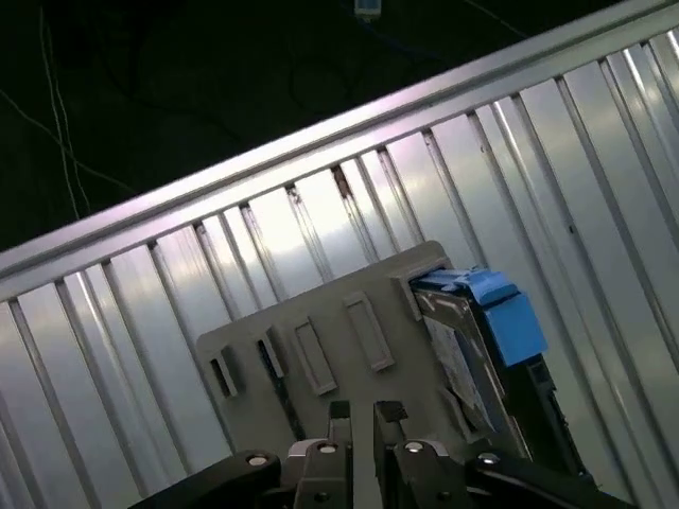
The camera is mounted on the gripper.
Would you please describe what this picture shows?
A black two-jaw gripper points toward a flat grey holder with slots, which has a device with a blue part in it and rests on a ridged, silvery metal surface against a dark background.
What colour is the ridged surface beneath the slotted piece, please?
The ridged surface is a silvery metallic colour.
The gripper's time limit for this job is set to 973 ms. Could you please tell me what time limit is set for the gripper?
The gripper's time limit is set to 973 ms.
What is the depth value of point x=51, y=398? Reply in plain English.
The distance between the lens and point x=51, y=398 is 330 millimeters.
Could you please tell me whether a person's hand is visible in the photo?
No, there is no person's hand visible in the photo.
Tell which is farther away: point x=154, y=140 or point x=153, y=445. Reply in plain English.
Out of point x=154, y=140 and point x=153, y=445, the one further from the camera is point x=154, y=140.
Determine whether point x=514, y=416 is located at a distance greater than 380 millimeters from the camera. (yes/no)
No
Give me the direct distance from the point @ x=408, y=362 to point x=514, y=416. Reply in plain English.
The point @ x=408, y=362 and point x=514, y=416 are 145 millimeters apart.
